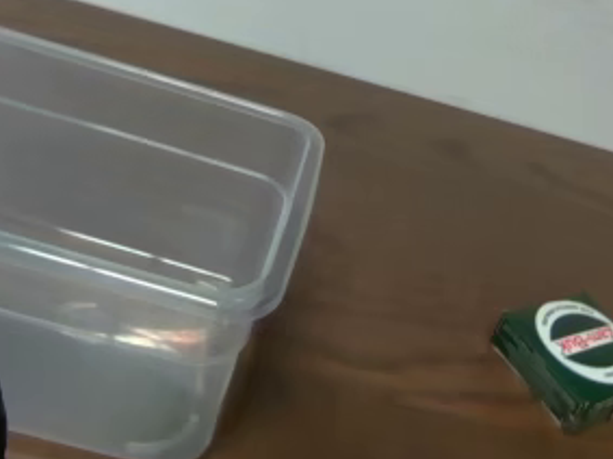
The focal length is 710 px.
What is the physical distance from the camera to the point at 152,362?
236 mm

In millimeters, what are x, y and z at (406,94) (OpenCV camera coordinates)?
(88, -120, 608)

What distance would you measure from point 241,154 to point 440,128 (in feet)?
0.957

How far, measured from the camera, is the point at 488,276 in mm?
423

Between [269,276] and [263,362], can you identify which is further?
[263,362]

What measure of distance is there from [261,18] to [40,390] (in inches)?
16.18

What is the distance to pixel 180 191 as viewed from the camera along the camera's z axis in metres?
0.334

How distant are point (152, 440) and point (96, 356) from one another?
46 millimetres

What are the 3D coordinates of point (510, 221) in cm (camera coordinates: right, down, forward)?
(14.1, -0.6, 48.0)

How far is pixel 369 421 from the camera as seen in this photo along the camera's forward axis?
31.7 cm

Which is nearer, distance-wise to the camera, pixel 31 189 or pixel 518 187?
pixel 31 189

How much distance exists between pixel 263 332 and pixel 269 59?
31.7 cm

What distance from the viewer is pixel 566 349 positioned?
0.344 metres

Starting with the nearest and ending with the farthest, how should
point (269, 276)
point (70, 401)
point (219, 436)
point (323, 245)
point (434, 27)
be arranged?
point (269, 276) → point (70, 401) → point (219, 436) → point (323, 245) → point (434, 27)

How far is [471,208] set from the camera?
48.1 cm

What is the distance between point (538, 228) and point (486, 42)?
18.2cm

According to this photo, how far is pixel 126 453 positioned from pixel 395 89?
41.9cm

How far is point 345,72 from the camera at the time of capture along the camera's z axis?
0.606m

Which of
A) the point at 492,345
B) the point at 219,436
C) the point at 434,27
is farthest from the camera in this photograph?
the point at 434,27

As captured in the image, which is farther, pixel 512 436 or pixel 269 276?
pixel 512 436

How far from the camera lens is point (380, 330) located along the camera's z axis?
365mm

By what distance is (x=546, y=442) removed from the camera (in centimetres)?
33.0

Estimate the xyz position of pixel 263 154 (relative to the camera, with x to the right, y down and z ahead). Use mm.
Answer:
(-19, -34, 317)
